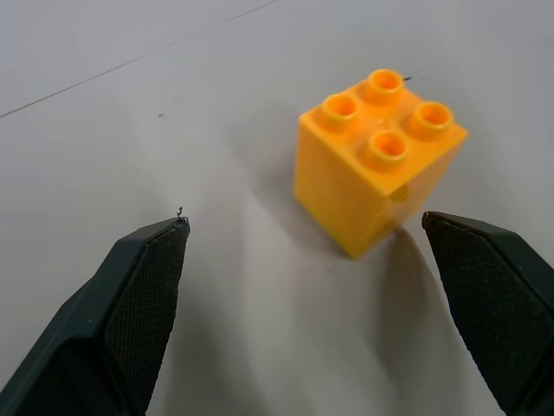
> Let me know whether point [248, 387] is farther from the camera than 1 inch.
yes
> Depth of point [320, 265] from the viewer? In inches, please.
Looks like 4.1 inches.
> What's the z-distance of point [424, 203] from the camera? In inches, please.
I'd say 4.4 inches.
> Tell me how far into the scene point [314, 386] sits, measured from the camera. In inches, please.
3.5 inches, roughly.
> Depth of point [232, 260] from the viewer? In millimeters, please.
Point [232, 260] sits about 106 millimeters away.
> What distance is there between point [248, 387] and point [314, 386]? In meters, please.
Best guess: 0.017 meters.
